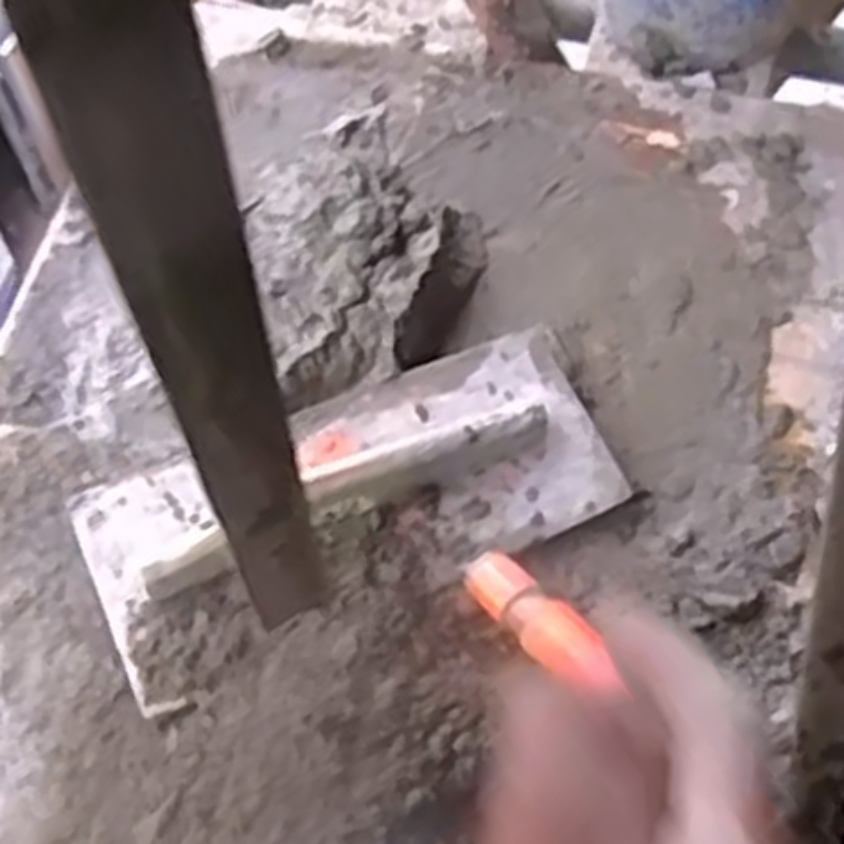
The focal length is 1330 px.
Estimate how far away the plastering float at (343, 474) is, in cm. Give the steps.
Endpoints: (101, 613), (576, 391)
True span ≈ 33.4 cm
Span in the image = √((576 - 101)² + (613 - 391)²) = 524 px
Distance = focal length · true span / span in the image = 1330 · 33.4 / 524 = 84.8 cm
